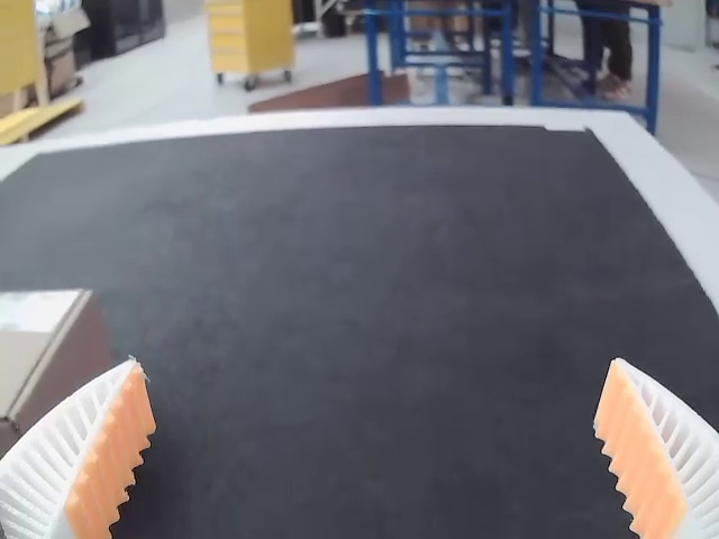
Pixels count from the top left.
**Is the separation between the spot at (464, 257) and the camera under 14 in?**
no

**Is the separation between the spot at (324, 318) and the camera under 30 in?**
yes

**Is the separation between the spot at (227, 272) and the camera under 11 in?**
no

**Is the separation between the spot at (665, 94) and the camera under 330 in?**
yes

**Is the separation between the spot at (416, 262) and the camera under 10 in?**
no

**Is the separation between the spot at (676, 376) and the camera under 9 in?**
no

